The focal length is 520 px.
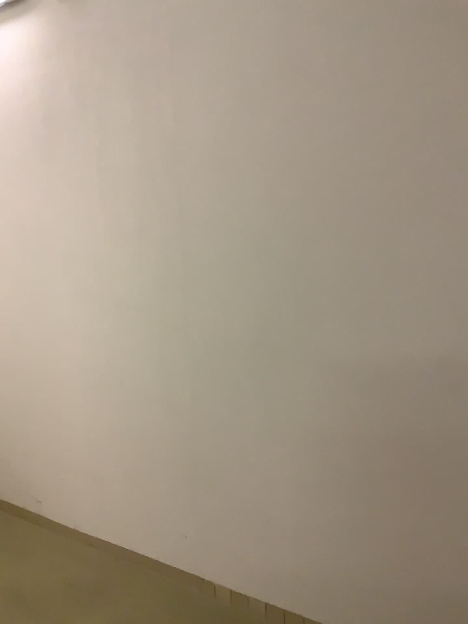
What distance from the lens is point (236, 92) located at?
1642 mm

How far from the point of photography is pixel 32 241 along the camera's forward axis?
7.41 ft

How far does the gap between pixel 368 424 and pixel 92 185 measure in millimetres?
1331

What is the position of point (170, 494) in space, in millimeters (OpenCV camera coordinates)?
(-249, 757, 2082)

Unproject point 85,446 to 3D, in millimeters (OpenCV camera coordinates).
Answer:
(-653, 623, 2307)

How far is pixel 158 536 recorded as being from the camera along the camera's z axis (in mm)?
2158

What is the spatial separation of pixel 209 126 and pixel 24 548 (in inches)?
80.0

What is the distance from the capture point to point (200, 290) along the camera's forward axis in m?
1.84

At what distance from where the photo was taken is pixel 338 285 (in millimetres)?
1571

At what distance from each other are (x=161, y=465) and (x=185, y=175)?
1.13m

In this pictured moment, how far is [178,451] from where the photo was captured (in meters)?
2.02

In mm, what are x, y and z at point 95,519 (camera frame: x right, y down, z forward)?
(-623, 967, 2357)

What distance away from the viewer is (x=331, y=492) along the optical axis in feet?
5.59

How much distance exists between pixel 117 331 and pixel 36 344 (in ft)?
1.69

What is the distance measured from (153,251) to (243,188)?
44 centimetres

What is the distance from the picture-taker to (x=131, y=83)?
1.84 meters

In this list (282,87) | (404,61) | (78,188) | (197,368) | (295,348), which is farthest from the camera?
(78,188)

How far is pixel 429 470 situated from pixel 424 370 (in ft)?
0.99

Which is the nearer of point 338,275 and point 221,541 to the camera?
point 338,275

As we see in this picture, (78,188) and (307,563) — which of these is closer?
(307,563)

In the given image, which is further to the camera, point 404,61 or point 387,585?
point 387,585

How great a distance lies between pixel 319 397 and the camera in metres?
1.67

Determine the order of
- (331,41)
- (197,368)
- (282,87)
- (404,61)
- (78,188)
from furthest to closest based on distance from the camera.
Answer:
(78,188)
(197,368)
(282,87)
(331,41)
(404,61)
